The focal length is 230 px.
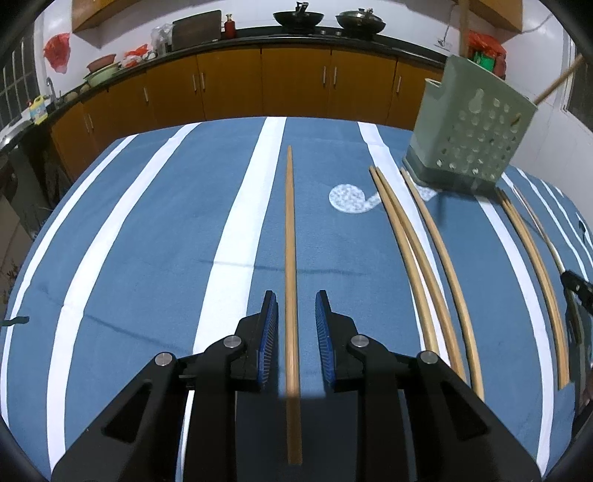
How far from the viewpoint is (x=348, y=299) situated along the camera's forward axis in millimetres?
134

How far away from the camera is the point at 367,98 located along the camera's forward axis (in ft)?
3.66

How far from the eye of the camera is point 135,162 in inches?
9.26

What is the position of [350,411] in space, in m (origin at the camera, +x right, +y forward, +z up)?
(0.028, 0.092, -0.088)

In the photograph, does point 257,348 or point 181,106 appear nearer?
point 257,348

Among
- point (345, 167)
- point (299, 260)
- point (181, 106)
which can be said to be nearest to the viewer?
point (299, 260)

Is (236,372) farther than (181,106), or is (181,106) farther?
(181,106)

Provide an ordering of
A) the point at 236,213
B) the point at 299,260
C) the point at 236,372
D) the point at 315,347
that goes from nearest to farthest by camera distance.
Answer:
the point at 236,372 → the point at 315,347 → the point at 299,260 → the point at 236,213

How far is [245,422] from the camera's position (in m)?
0.09

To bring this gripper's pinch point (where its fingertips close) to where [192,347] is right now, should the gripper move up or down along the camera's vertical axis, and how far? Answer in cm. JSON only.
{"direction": "down", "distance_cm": 2.6}

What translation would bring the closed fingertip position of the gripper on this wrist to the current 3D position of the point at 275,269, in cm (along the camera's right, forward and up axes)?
(-1.3, 1.6, 1.6)

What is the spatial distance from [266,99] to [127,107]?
1025mm

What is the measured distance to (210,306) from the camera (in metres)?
0.13

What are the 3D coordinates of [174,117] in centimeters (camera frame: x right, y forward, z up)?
(-81.1, 120.4, 81.7)

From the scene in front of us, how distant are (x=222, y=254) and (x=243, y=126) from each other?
20.9 centimetres

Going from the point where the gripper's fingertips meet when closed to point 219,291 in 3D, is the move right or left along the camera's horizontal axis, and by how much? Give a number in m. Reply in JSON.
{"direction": "left", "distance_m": 0.047}

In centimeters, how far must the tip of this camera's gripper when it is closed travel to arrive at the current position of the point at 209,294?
5.4

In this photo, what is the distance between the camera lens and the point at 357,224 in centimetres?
17.3

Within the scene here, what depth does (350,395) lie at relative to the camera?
97 mm

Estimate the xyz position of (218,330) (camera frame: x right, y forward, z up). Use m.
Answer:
(-0.044, 0.119, -0.051)

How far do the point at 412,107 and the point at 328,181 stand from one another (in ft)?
4.54

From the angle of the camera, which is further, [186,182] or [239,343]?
[186,182]

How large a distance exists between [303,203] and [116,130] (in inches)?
72.92

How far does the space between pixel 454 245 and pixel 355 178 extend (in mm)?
112

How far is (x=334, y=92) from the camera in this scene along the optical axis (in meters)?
1.11

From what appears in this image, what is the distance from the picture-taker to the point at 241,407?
0.09 m

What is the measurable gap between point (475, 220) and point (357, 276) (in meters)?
0.16
